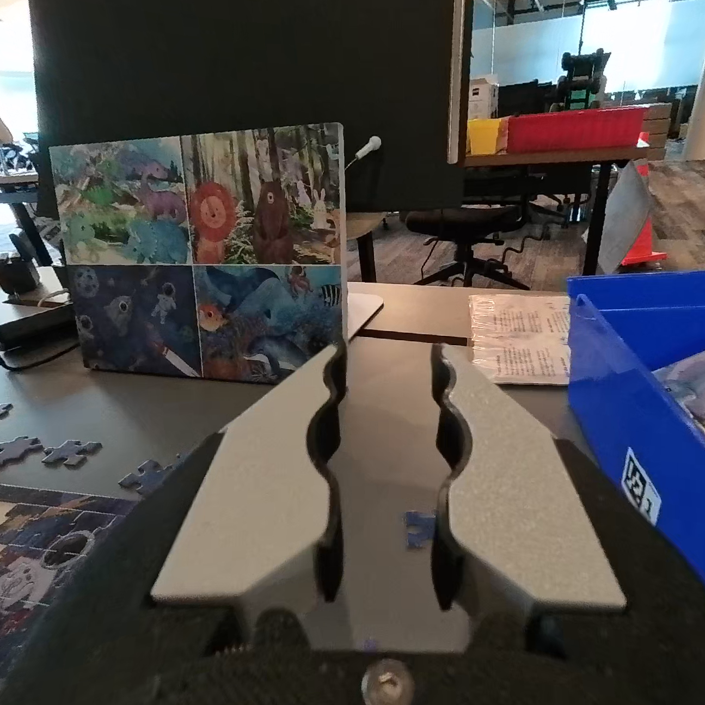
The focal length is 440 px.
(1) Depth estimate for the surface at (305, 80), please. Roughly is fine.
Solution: 41 cm
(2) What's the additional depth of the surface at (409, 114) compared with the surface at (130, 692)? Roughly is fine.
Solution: 33 cm
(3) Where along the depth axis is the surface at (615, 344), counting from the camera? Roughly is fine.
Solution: 23 cm
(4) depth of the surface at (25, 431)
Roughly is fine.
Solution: 41 cm
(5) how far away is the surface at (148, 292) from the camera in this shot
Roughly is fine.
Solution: 46 cm
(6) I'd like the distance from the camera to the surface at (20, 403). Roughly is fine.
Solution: 46 cm
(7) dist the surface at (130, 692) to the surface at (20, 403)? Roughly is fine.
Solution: 50 cm
